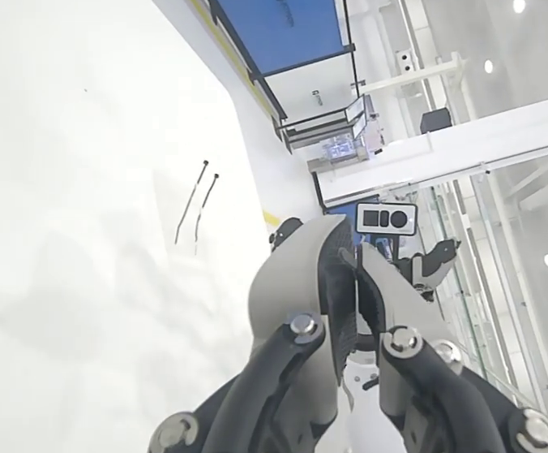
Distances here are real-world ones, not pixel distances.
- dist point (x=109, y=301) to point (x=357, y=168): 339 centimetres
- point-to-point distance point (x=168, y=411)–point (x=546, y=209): 464 centimetres
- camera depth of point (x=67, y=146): 33 centimetres
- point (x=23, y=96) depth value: 30 centimetres
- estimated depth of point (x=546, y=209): 368 centimetres
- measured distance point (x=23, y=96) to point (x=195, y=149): 26 centimetres
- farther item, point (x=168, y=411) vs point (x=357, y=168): Point (x=357, y=168)
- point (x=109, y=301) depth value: 31 centimetres
